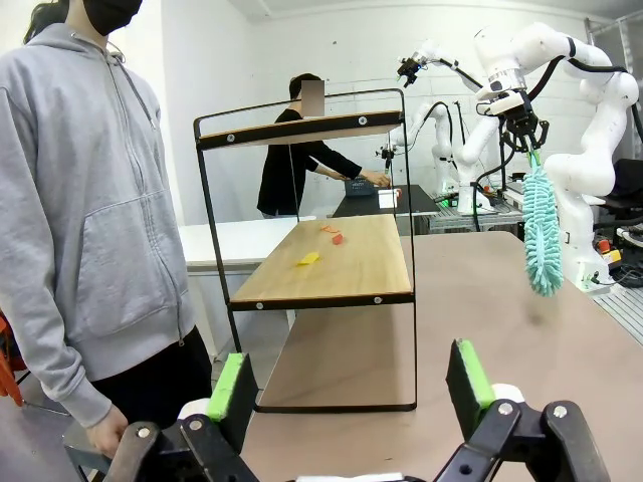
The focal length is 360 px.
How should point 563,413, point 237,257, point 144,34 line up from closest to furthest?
point 563,413, point 237,257, point 144,34

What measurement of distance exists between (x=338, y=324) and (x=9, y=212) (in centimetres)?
55.3

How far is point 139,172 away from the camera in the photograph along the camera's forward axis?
1.820 feet

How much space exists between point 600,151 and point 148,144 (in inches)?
43.38

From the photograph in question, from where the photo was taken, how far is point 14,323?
338 millimetres

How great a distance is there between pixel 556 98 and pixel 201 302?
13.213 feet

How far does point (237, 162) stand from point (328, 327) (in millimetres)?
2479

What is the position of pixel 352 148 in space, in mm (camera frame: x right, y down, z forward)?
(306, -1001, 3595)

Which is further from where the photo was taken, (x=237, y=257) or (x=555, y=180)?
(x=237, y=257)

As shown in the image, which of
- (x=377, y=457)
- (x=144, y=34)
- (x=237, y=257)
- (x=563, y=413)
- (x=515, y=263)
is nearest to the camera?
(x=563, y=413)

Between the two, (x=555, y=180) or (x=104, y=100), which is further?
(x=555, y=180)

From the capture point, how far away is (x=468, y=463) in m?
0.071

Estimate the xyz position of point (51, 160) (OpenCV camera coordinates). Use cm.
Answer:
(-37.0, -11.9, 39.1)

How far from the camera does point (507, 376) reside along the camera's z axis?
0.434 metres

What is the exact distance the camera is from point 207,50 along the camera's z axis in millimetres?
2293

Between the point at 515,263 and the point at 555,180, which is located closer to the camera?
the point at 515,263

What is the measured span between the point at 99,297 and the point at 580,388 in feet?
2.267

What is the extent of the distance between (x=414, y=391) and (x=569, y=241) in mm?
764

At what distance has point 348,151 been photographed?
3.609 m

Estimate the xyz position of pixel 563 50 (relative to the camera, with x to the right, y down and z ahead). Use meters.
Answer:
(0.562, -0.457, 0.626)

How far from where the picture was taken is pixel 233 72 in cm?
282.4

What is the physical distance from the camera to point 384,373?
49.2 cm

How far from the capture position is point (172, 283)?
0.608m
